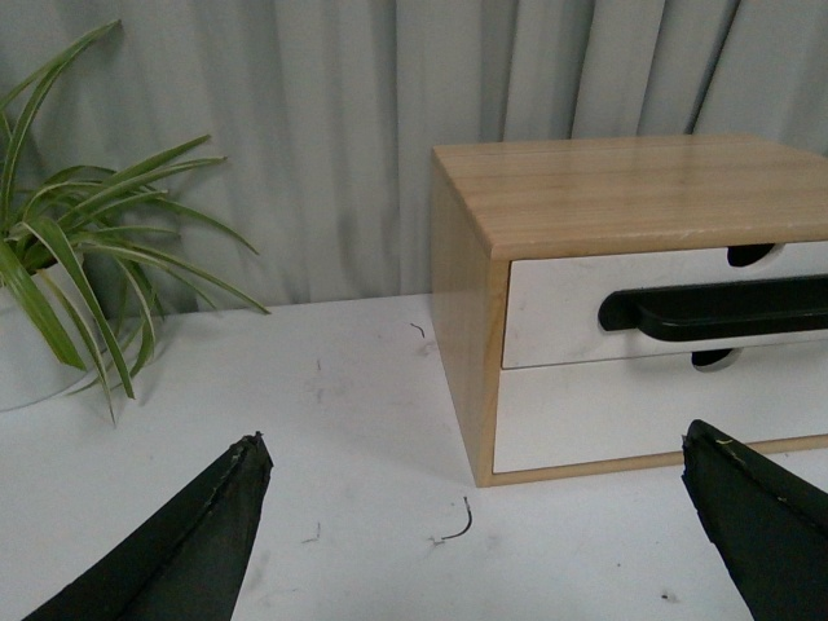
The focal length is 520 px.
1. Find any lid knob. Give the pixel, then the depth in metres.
I can't tell, because I don't see any lid knob.
